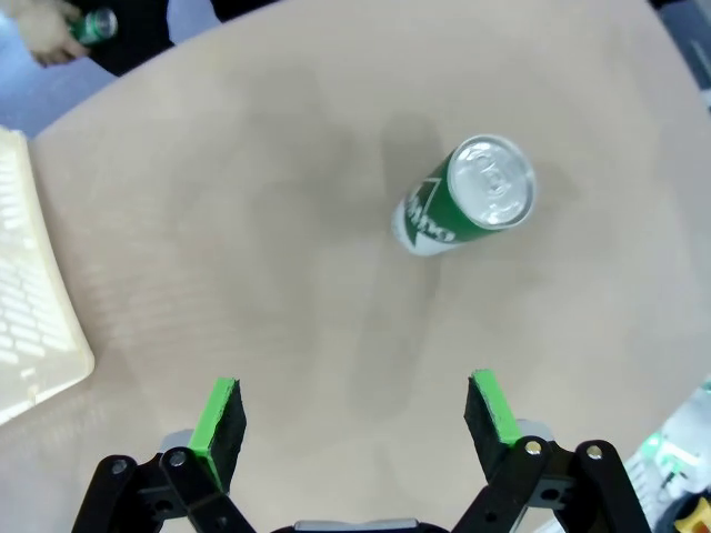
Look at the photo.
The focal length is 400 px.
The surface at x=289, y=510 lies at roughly 0.310 meters from the camera.
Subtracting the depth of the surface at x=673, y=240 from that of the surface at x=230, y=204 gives -0.050 meters.
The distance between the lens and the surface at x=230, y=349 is 0.310 meters.
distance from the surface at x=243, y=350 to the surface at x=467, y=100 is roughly 0.293 meters
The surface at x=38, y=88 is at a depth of 1.081 meters.
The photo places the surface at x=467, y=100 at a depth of 0.338 meters.
